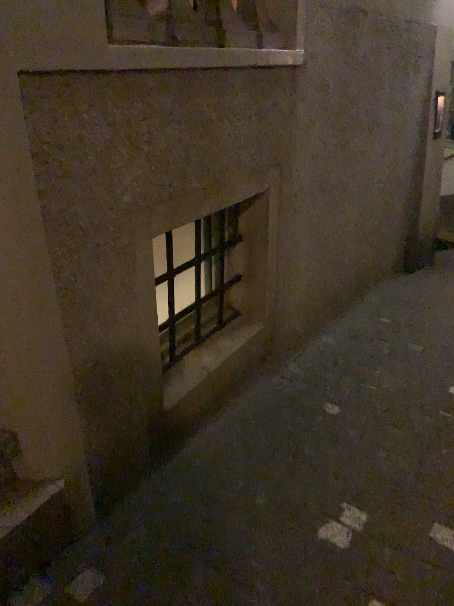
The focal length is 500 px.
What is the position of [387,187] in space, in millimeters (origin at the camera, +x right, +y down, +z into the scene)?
(1341, -906, 4164)

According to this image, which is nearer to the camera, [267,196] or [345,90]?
[267,196]

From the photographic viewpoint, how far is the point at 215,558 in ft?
5.22

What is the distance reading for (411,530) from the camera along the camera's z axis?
1790 mm

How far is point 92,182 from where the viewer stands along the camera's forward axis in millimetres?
1347

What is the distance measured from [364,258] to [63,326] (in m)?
3.00

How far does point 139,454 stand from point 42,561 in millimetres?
439

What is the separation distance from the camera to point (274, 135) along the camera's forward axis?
2195mm

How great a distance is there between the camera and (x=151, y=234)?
5.21ft

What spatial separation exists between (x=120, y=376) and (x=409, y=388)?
1794mm

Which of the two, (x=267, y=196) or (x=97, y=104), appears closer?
(x=97, y=104)

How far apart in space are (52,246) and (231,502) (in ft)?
3.74

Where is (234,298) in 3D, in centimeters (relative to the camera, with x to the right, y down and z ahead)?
(4, 1, 253)

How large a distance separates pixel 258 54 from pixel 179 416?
1.44 meters

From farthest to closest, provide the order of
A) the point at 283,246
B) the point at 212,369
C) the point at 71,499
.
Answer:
the point at 283,246, the point at 212,369, the point at 71,499

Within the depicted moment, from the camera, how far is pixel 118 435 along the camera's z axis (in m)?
1.69

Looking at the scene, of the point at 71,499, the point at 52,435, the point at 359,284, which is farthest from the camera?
the point at 359,284

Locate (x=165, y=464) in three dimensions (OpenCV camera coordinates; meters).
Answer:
(-0.24, 0.66, 1.99)

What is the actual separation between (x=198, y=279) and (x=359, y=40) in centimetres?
177

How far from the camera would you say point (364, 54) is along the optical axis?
2988mm

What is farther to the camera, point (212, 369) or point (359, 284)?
point (359, 284)

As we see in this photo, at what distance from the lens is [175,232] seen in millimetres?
1978

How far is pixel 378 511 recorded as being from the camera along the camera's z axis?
1864 mm
